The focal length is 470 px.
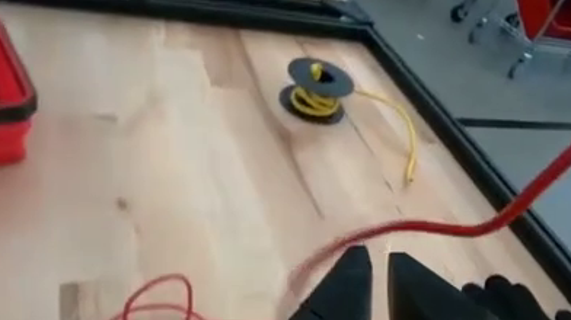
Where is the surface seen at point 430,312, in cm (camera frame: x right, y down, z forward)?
(2.3, 2.4, 7.1)

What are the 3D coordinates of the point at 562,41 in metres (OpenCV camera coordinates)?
(1.691, -0.727, 2.749)

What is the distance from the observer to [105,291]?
27.5 centimetres

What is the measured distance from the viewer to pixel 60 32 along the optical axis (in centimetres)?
46.5

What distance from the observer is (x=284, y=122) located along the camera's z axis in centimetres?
44.7

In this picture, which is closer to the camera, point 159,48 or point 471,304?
point 471,304

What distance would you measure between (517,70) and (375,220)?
2.907m

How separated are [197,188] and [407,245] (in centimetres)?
16.6

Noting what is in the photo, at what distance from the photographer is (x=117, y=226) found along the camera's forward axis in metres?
0.312

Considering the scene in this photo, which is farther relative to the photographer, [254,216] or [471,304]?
[254,216]

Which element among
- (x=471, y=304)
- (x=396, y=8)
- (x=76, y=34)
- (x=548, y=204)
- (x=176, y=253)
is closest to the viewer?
(x=471, y=304)

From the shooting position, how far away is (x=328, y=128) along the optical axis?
1.497ft

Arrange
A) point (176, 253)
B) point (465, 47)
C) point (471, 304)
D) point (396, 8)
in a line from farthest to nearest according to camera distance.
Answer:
point (396, 8), point (465, 47), point (176, 253), point (471, 304)

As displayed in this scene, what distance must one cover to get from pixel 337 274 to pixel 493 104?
101.62 inches

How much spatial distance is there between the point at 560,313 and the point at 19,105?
15.48 inches

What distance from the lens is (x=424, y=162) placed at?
0.454 metres

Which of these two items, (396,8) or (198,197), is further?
(396,8)

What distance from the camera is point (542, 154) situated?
7.010 feet

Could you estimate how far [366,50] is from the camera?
618 mm

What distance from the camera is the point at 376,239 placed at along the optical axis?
35.7cm

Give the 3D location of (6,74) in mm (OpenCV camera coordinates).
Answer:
(-191, -58, 350)

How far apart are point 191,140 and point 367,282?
1.065ft

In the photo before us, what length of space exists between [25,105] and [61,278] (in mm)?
107
